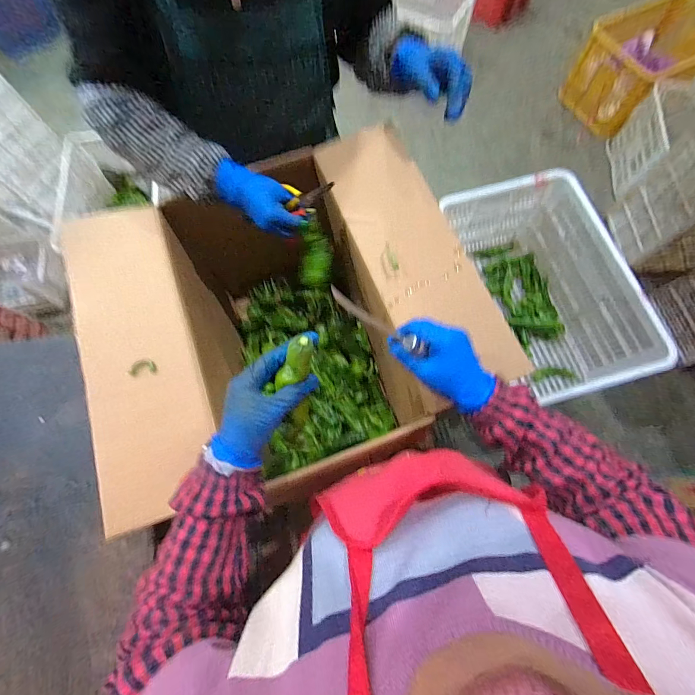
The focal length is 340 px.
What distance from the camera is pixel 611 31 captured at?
1.467m

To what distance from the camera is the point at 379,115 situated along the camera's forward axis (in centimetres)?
175.1

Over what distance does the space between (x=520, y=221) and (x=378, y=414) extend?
861mm

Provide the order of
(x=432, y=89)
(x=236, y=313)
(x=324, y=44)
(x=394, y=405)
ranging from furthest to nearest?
(x=236, y=313) > (x=394, y=405) > (x=324, y=44) > (x=432, y=89)

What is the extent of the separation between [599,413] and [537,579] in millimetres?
1332

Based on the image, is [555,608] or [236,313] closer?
[555,608]

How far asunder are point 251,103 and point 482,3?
76.05 inches

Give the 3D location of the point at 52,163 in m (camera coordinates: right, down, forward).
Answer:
(-1.284, -0.800, 1.491)

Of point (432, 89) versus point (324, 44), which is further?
point (324, 44)

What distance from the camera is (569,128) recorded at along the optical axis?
67.57 inches

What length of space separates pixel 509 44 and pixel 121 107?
6.786 feet

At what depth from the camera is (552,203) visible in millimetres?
1016

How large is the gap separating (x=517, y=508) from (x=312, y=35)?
2.197 ft

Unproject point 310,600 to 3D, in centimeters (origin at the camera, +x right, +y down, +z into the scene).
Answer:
(-2.7, 18.4, 24.8)

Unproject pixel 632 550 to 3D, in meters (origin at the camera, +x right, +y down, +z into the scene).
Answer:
(0.228, 0.163, 0.274)

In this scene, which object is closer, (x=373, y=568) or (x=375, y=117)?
(x=373, y=568)

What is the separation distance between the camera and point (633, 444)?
3.908 feet

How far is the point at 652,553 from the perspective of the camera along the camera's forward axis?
0.267 meters

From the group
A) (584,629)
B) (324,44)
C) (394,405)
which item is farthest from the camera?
(394,405)

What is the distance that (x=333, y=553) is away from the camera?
10.80 inches

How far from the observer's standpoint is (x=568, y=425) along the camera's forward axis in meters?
0.376

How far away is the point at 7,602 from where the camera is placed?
512mm

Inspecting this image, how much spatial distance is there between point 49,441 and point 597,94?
229.1 cm
